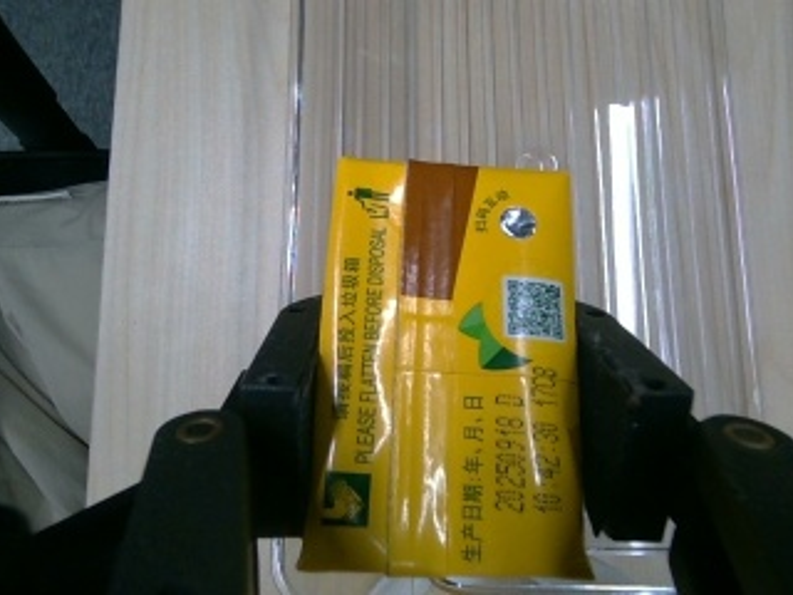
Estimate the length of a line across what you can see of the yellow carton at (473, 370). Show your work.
True size ≈ 3.3 cm
Opposite edges: (323, 365), (573, 374)
Size in pixels = √((573 - 323)² + (374 - 365)²) = 250 px
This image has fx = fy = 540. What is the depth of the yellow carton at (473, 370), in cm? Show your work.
Depth = focal length × true size / size in pixels = 540 × 3.3 / 250 = 7.1 cm
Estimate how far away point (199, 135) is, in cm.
21.2
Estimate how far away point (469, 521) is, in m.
0.065
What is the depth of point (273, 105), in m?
0.214
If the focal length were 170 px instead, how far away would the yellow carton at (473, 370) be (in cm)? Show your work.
Depth = focal length × true size / size in pixels = 170 × 3.3 / 250 = 2.2 cm
